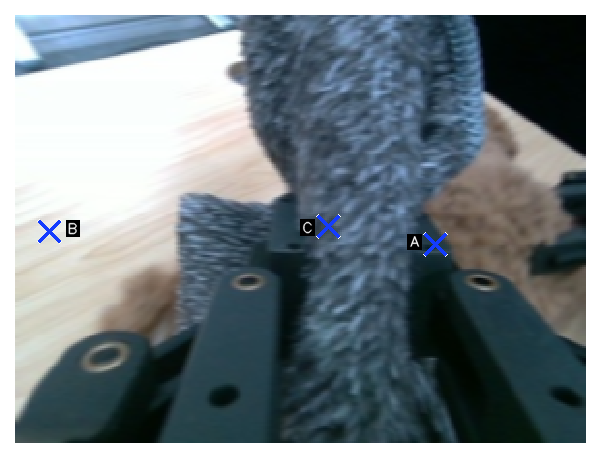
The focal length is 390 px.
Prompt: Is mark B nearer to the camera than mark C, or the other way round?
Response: mark C

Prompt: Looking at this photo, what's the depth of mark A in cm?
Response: 8.5

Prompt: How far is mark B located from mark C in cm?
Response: 25.3

